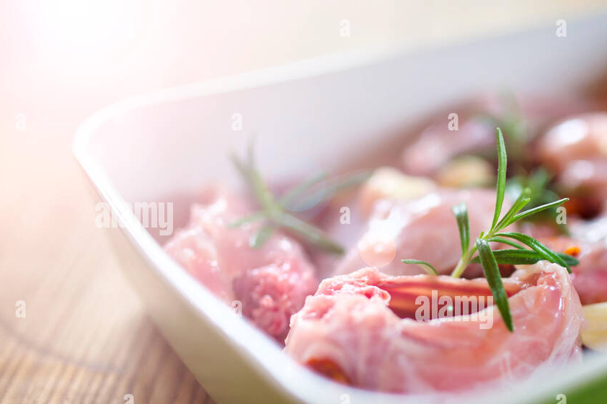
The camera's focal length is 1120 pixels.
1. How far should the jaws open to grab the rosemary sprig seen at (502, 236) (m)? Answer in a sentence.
For the rosemary sprig seen at (502, 236), the width is 0.05 metres.
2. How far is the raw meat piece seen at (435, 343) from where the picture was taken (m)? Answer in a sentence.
Looking through the camera, the raw meat piece seen at (435, 343) is about 0.30 metres away.
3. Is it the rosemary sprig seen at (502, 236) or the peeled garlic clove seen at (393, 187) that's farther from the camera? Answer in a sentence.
Between the rosemary sprig seen at (502, 236) and the peeled garlic clove seen at (393, 187), the more distant from the lens is the peeled garlic clove.
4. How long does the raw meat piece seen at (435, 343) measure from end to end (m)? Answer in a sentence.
From one end to the other, the raw meat piece seen at (435, 343) is roughly 0.08 metres.
